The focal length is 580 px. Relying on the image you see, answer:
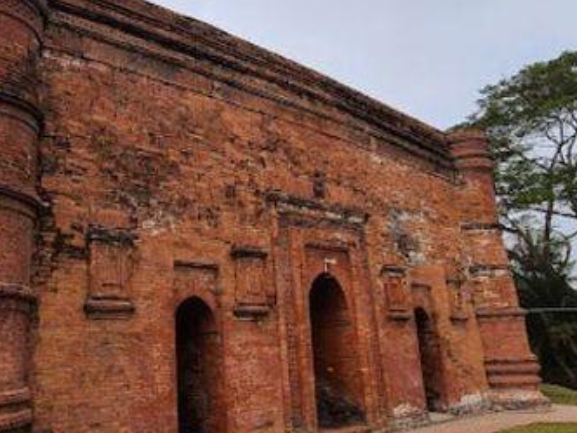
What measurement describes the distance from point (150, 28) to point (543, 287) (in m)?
19.0

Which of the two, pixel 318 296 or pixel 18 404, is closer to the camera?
pixel 18 404

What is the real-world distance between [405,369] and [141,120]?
23.5 feet

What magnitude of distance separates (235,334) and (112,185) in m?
2.91

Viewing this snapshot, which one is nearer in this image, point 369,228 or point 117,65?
point 117,65

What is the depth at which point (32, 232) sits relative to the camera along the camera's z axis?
6.33 m

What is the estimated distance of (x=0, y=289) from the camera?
5.41 meters

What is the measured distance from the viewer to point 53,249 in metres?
6.66

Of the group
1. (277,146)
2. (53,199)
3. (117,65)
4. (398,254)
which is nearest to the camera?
(53,199)

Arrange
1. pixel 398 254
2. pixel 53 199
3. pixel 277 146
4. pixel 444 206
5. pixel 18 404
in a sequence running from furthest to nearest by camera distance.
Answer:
1. pixel 444 206
2. pixel 398 254
3. pixel 277 146
4. pixel 53 199
5. pixel 18 404

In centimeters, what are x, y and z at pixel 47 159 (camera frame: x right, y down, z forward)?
(-305, -74, 688)

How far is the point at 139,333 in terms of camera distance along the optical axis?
728cm

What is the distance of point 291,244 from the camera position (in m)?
9.92

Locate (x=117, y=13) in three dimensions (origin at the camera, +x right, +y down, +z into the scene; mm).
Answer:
(-2513, -2997, 8170)

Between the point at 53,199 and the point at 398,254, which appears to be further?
the point at 398,254

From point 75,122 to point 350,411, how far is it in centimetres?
695

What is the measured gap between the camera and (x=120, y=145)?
25.4 feet

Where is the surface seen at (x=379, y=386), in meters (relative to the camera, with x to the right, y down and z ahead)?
(1.55, 3.09, 11.01)

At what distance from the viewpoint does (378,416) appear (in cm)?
1077

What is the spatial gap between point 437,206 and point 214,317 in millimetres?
7830

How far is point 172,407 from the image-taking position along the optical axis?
7432 millimetres

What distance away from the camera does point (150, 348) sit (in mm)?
7330

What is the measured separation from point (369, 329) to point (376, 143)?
4.09m
